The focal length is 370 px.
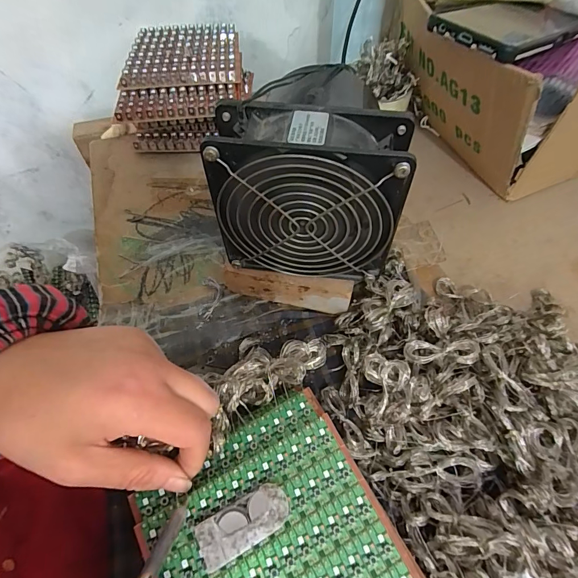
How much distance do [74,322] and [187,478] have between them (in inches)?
4.46

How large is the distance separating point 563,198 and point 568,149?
6.3 cm

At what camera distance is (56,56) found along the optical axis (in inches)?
18.47

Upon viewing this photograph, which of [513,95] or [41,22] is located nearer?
[513,95]

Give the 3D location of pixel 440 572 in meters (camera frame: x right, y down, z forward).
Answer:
(0.085, 0.159, 0.210)

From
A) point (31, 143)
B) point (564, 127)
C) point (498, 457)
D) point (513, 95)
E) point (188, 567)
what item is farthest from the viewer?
point (31, 143)

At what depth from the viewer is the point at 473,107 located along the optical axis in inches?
13.65

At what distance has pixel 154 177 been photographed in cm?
42.1

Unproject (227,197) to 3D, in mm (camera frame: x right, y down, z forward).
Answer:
(-39, -58, 236)

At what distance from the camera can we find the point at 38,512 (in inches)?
10.35

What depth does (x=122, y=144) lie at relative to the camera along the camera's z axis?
1.486 ft

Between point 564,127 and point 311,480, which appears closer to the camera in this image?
point 311,480

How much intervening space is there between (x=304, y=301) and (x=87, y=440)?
0.188 metres

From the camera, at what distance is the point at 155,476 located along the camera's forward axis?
0.199 metres

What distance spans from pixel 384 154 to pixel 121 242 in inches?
11.06

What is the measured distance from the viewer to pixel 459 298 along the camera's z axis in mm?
329

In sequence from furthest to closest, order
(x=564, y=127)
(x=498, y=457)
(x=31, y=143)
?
1. (x=31, y=143)
2. (x=564, y=127)
3. (x=498, y=457)

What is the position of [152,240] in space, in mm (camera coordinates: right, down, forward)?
(-136, -48, 372)

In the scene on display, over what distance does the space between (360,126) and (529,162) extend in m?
0.239

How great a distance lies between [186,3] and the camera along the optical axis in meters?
0.465

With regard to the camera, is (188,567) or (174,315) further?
(174,315)

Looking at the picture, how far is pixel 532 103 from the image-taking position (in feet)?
0.954

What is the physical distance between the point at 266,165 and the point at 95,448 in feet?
0.562
